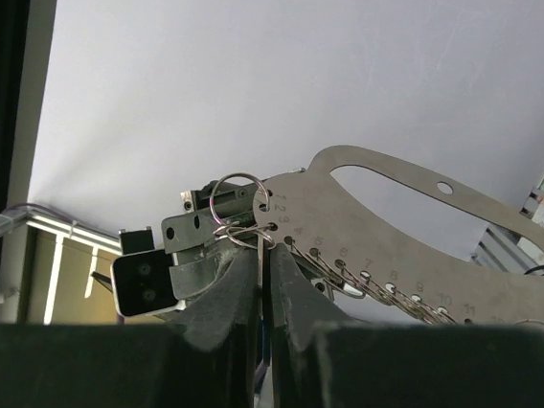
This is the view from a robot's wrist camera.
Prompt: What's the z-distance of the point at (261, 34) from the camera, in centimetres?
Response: 73.1

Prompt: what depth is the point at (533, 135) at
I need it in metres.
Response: 0.734

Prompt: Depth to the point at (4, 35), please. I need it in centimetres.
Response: 220.8

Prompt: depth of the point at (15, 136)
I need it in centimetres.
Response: 261.2

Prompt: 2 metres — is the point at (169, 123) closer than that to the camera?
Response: Yes.

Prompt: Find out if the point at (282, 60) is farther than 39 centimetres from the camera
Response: Yes.

